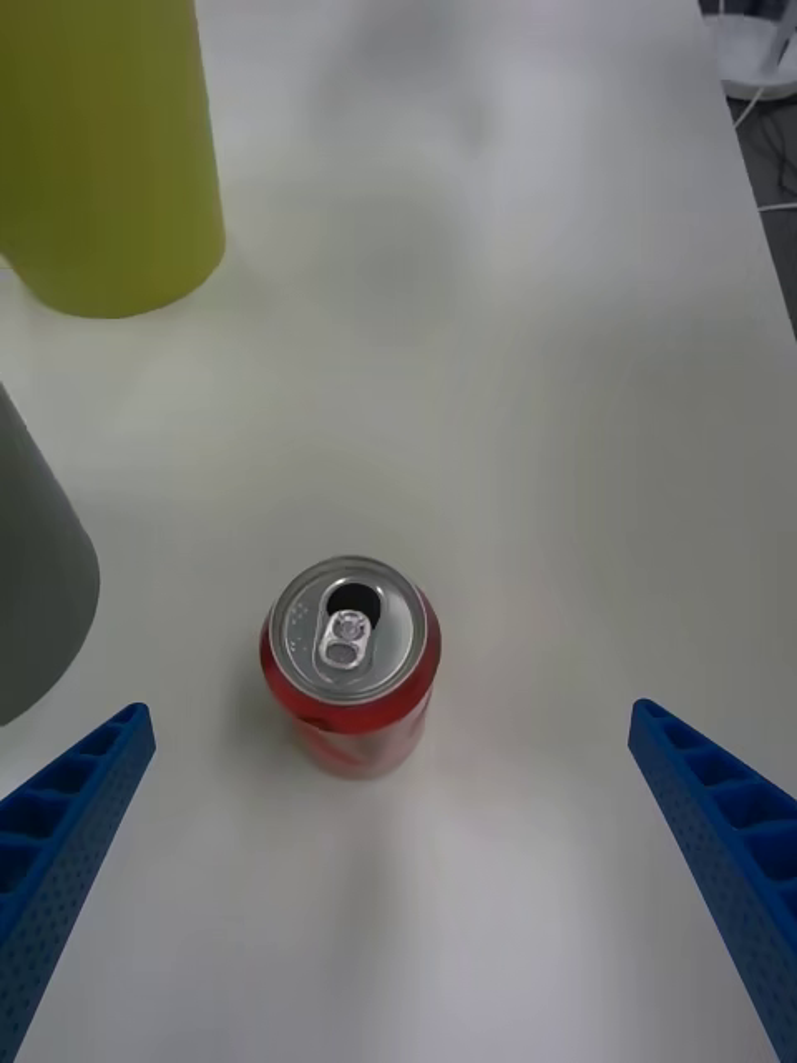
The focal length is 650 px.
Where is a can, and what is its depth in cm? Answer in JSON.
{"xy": [356, 666], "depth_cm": 21.8}
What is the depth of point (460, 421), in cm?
43.1
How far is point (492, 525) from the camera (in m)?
0.39
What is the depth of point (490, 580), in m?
0.37
